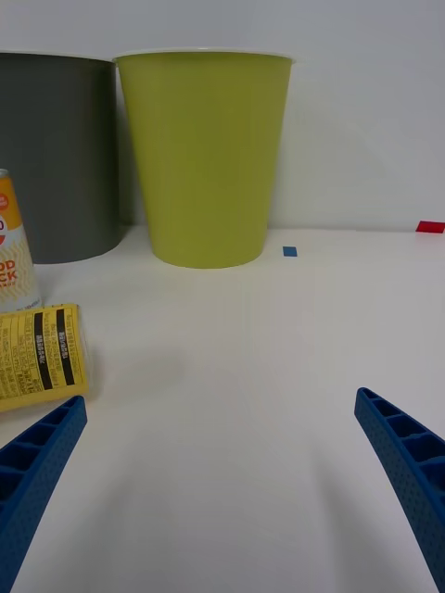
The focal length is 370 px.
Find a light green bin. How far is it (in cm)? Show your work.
Position in the image: (206, 157)
Edges: (203, 50), (203, 269)
Apparent span = 269 − 50 = 219 px
Actual span ≈ 22.9 cm
Depth = focal length × actual span ÷ apparent span = 370 × 22.9 ÷ 219 = 38.7 cm
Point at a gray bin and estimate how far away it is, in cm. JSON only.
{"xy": [57, 157], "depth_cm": 40.2}
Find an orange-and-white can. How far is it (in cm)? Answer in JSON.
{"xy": [14, 246], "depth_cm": 31.2}
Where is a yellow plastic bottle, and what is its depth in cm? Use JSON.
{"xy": [42, 356], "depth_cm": 22.1}
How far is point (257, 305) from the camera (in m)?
0.377
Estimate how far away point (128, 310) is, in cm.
36.5
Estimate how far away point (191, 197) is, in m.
0.410
